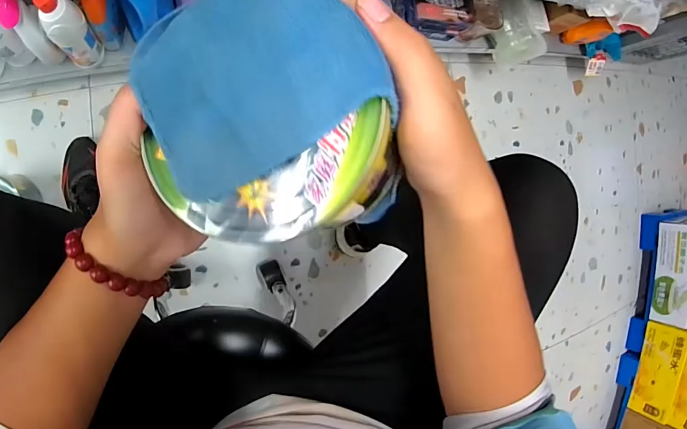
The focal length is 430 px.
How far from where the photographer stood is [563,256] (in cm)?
40.8

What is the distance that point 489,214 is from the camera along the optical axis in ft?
0.813

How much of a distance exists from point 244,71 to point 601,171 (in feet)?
4.156

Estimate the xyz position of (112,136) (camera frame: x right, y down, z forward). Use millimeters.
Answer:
(-119, -40, 195)

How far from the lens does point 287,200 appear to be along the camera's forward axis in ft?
0.632

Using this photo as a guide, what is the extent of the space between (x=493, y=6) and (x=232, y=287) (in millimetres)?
765

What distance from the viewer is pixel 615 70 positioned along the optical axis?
1.121 metres

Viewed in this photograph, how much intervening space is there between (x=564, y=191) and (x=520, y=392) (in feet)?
0.692

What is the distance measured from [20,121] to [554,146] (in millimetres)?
1270

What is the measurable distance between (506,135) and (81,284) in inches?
38.57

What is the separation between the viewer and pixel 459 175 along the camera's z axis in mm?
224

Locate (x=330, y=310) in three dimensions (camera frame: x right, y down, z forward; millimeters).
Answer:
(-22, 200, 875)

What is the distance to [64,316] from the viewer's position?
8.78 inches

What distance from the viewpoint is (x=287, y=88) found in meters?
0.185

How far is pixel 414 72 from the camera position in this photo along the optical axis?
18.6 cm

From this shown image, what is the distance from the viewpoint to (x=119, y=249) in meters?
0.231

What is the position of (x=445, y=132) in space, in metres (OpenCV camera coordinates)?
(0.052, -0.039, 0.206)
